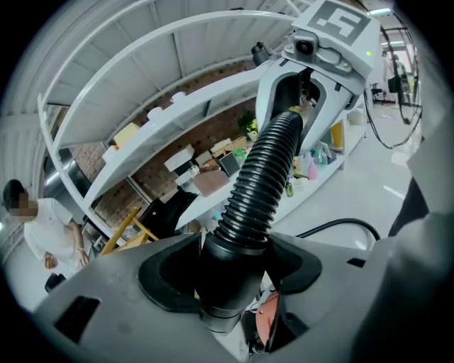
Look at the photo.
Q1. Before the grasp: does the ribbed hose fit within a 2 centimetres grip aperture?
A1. No.

